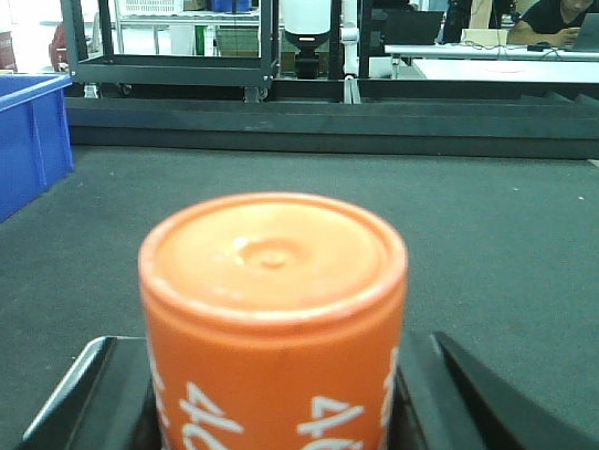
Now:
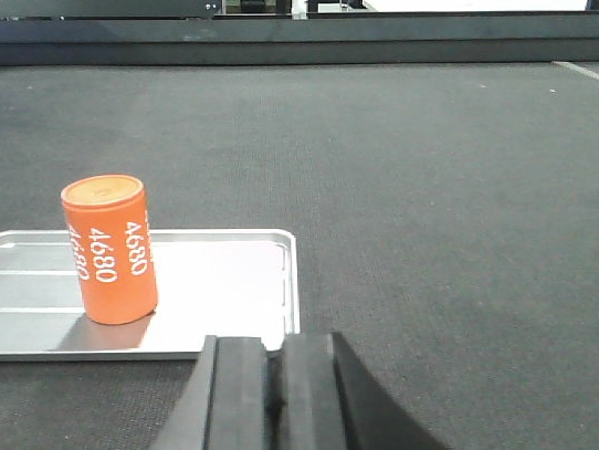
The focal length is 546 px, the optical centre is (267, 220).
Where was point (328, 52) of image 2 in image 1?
[374, 143]
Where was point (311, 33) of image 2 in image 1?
[359, 126]
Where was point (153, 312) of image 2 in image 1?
hidden
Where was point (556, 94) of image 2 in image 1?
[584, 203]
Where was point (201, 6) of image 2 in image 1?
[259, 77]
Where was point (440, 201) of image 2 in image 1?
[461, 324]
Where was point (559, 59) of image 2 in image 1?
[594, 157]
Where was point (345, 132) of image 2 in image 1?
hidden
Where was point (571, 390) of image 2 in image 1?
out of view
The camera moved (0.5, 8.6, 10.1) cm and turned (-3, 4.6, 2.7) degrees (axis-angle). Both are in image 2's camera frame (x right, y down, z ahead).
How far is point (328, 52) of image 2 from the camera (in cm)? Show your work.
Same point in image 1: (374, 143)
Lens distortion: small
With the camera's turn undone = (374, 143) rotated by (3, -4.6, -2.7) degrees = (325, 111)
Parallax in y = 111 - 52 = 59 px
Pixels from centre = 111 - 220 = -109 px
Depth = (focal length * move down - pixels from centre * move ahead) / parallax = (546 * 8.6 - (-109) * 10.1) / 59 = (4695.6 - (-1100.9)) / 59 = 5796.5 / 59 = 98.2 cm
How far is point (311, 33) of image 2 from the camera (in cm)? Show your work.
Same point in image 1: (359, 126)
Lens distortion: small
With the camera's turn undone = (359, 126) rotated by (3, -4.6, -2.7) degrees = (310, 94)
Parallax in y = 94 - 33 = 61 px
Pixels from centre = 94 - 220 = -126 px
Depth = (focal length * move down - pixels from centre * move ahead) / parallax = (546 * 8.6 - (-126) * 10.1) / 61 = (4695.6 - (-1272.6)) / 61 = 5968.2 / 61 = 97.8 cm
